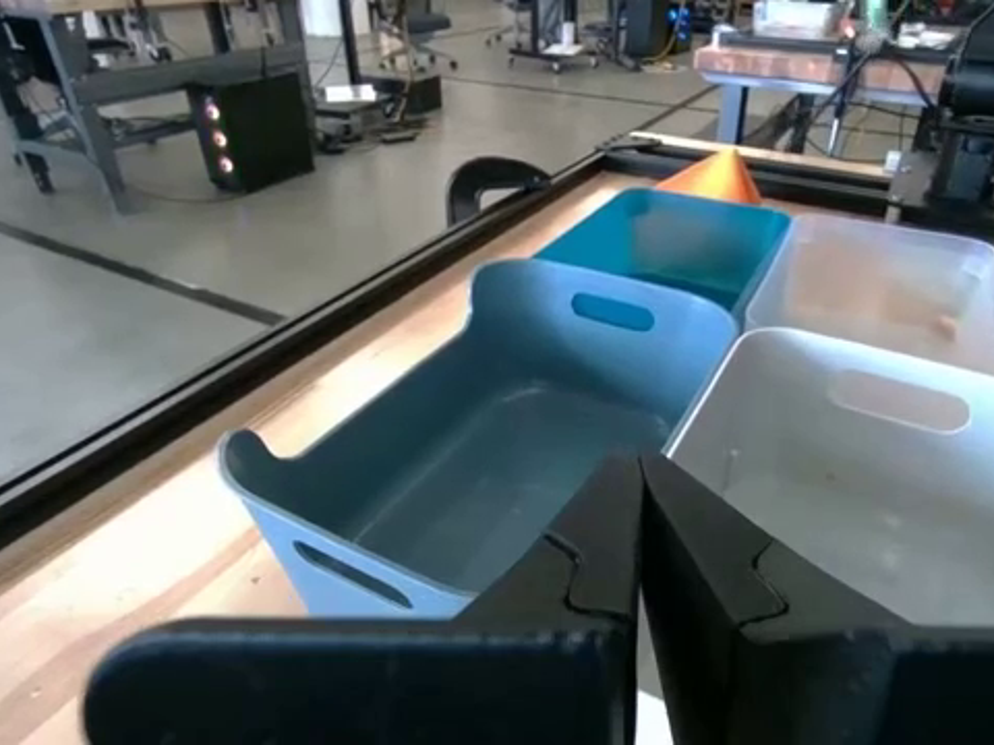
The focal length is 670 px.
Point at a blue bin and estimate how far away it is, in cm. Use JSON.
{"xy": [400, 514], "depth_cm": 30.9}
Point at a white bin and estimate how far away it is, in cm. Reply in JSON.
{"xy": [912, 483], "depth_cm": 30.2}
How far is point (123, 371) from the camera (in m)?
1.917
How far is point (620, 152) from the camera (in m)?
0.778
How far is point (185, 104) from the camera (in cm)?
334.1
